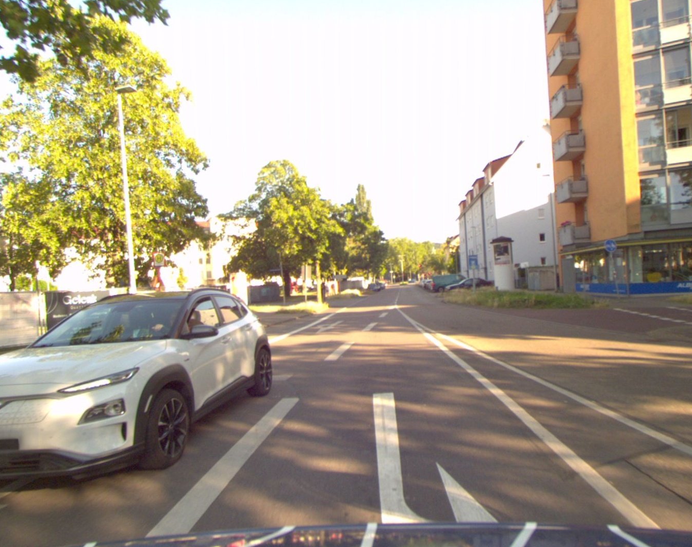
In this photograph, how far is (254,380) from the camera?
20.5 feet

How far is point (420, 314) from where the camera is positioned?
22046 millimetres

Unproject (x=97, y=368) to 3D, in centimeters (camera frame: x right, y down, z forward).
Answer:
(-211, 82, 411)

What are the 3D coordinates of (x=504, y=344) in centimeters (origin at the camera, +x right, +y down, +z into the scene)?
(378, 170, 1093)

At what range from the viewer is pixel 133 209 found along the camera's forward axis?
771 inches

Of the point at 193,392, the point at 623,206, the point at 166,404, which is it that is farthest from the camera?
the point at 623,206

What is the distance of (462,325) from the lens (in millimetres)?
16138

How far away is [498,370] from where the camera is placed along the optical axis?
793 centimetres

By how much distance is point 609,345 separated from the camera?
10.3 m

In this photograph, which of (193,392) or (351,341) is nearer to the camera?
(193,392)

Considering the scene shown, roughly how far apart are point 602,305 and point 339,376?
1501 cm

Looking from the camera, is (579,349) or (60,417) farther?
(579,349)

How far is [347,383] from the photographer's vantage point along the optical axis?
7.66 m

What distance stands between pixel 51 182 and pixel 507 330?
18485 mm

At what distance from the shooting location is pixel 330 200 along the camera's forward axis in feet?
105

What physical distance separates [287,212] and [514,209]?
3202 centimetres

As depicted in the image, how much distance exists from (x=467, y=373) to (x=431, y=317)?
1236cm

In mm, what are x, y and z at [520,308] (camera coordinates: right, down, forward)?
(7997, 1600, 21059)

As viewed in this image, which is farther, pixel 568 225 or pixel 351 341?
pixel 568 225

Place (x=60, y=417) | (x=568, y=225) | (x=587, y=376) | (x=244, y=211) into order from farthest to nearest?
(x=244, y=211) > (x=568, y=225) > (x=587, y=376) > (x=60, y=417)

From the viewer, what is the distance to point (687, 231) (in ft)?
67.7

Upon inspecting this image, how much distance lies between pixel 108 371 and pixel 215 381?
52.9 inches

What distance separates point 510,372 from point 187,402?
535 cm
